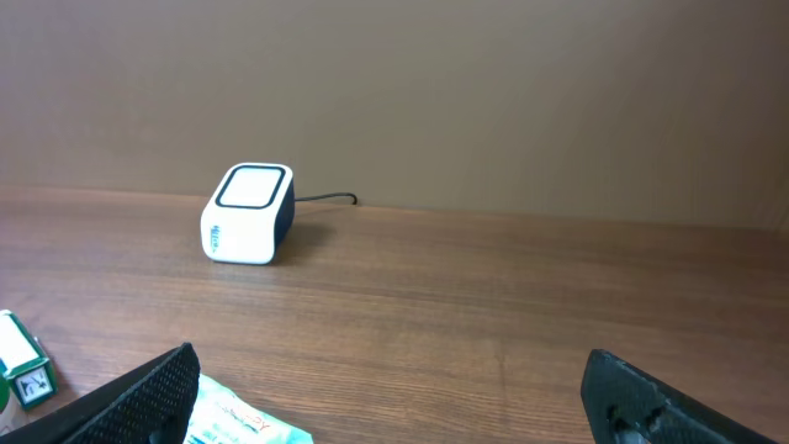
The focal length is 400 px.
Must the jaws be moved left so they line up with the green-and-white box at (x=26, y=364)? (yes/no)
Yes.
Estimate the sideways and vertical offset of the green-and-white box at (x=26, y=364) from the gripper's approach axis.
Left by 26.1 centimetres, down by 14.0 centimetres.
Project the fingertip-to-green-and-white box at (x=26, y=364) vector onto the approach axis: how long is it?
14.2 centimetres.
